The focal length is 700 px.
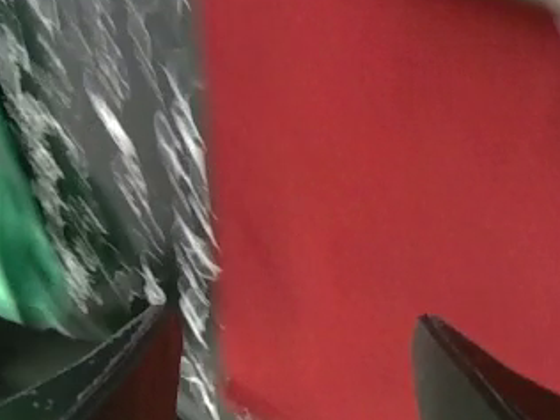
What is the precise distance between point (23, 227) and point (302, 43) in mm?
291

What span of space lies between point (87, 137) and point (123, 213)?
4.7cm

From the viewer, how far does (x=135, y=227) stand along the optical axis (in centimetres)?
39.7

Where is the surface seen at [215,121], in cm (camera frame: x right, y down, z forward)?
(-2.8, -3.8, 30.5)

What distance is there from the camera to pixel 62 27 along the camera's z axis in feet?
1.18

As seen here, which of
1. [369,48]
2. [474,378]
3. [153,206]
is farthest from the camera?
[153,206]

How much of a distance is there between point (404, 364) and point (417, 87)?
118mm

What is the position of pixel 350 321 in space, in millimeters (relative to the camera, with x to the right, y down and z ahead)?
(30, 47, 292)

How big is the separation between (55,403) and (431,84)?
158 millimetres

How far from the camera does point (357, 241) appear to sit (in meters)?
0.27

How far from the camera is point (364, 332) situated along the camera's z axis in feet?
0.95

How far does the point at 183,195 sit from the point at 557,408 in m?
0.28

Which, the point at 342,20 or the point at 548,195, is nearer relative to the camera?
the point at 548,195

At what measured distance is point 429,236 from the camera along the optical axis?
240 mm

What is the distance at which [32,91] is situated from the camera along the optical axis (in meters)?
0.41

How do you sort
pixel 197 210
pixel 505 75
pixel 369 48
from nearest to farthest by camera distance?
1. pixel 505 75
2. pixel 369 48
3. pixel 197 210

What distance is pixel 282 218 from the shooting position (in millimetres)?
296

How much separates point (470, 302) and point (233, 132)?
124 millimetres

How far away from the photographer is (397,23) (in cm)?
21.7

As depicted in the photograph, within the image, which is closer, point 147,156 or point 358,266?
point 358,266

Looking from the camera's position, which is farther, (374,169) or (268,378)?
(268,378)

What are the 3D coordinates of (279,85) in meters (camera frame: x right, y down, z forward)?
(0.000, -0.047, 0.266)

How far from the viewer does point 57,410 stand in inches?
3.52
